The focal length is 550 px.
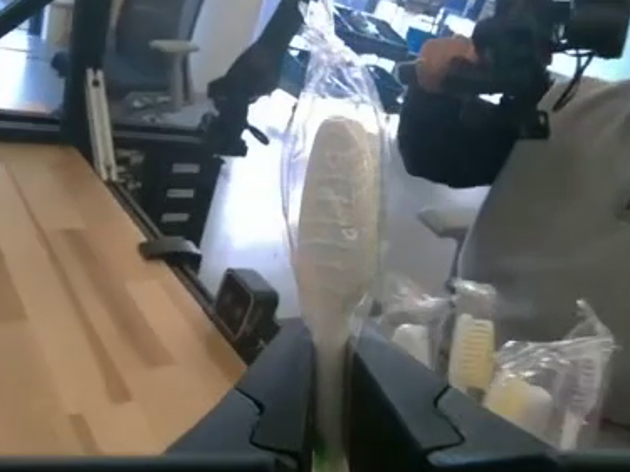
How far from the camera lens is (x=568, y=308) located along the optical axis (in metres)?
0.83

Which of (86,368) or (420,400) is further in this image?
(86,368)

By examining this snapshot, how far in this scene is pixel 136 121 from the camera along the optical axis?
81.5cm

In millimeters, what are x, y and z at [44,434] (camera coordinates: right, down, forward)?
(-160, 118, 310)

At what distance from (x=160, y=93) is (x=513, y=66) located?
2.13m

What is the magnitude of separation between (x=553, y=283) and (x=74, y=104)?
28.79 inches

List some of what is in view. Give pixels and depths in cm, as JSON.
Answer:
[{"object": "grey sweatshirt", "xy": [625, 267], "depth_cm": 78.0}, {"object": "wrapped toothbrush", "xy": [336, 251], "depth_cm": 9.3}]

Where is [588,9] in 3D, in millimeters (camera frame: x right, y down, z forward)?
(300, -250, 618)

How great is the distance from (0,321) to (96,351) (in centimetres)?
7.4

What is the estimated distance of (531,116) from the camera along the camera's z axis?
685 mm

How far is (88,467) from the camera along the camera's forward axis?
0.03 metres

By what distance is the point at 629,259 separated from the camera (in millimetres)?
777

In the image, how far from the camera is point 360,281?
0.09 meters

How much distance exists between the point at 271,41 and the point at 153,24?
2.04 metres

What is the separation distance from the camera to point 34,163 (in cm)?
63.3

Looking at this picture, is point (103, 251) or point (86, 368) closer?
point (86, 368)

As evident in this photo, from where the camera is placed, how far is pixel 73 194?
0.59 m

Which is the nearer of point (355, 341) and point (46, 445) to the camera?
point (355, 341)
